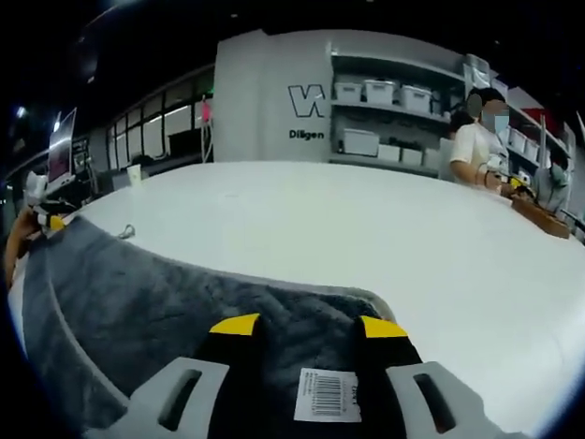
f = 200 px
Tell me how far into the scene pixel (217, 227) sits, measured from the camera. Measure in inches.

10.2 in

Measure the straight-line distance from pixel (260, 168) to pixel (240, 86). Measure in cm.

230.4 cm

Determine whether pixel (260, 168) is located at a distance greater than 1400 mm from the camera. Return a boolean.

false

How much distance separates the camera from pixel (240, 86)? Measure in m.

2.211 m

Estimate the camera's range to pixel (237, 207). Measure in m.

0.336 m

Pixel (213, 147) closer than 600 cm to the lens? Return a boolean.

true

